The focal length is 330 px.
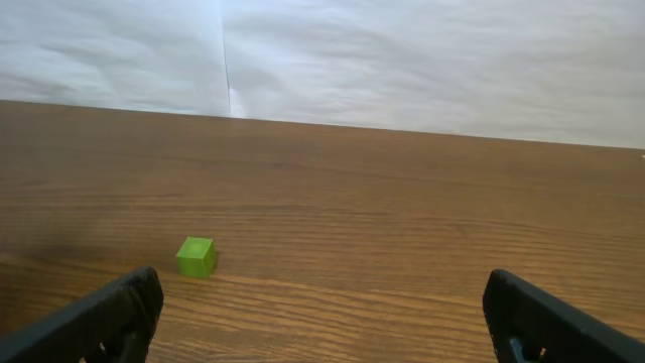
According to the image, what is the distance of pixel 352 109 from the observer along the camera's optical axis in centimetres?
62.0

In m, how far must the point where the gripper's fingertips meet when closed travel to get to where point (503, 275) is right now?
0.05

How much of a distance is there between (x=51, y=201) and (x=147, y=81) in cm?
31.1

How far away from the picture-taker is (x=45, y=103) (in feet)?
2.21

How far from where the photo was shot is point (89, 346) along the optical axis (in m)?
0.07

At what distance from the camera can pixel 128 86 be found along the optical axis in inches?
25.10

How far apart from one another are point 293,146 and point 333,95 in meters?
0.13

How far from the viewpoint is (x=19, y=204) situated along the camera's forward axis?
0.40 meters

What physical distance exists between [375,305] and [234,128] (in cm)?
43.0

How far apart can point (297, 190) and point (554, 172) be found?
1.338 feet

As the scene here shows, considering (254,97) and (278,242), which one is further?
(254,97)

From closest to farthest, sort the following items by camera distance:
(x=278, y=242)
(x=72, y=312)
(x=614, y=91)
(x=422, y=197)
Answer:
(x=72, y=312)
(x=278, y=242)
(x=422, y=197)
(x=614, y=91)

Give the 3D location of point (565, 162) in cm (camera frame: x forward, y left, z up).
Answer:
(54.9, -41.1, 3.7)

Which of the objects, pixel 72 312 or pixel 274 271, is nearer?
pixel 72 312

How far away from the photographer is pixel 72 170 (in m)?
0.47

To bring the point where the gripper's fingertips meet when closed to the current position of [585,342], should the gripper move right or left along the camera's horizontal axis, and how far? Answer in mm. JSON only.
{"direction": "right", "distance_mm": 52}

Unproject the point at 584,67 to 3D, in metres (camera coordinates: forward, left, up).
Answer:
(0.538, -0.432, 0.194)

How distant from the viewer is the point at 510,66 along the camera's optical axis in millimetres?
548

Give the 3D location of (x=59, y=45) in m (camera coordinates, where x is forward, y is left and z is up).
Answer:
(0.606, 0.483, 0.258)

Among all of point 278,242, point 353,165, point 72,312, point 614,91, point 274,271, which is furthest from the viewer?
point 614,91

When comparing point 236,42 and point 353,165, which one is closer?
point 353,165

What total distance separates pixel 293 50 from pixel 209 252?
1.309 ft

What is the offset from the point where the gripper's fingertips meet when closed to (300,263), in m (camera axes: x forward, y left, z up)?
(0.237, 0.021, -0.049)

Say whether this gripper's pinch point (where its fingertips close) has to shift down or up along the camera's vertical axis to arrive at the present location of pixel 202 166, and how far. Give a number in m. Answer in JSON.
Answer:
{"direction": "up", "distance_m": 0.057}

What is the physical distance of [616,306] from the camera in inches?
12.14

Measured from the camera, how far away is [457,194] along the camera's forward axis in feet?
1.50

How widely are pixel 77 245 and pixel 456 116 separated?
0.60 metres
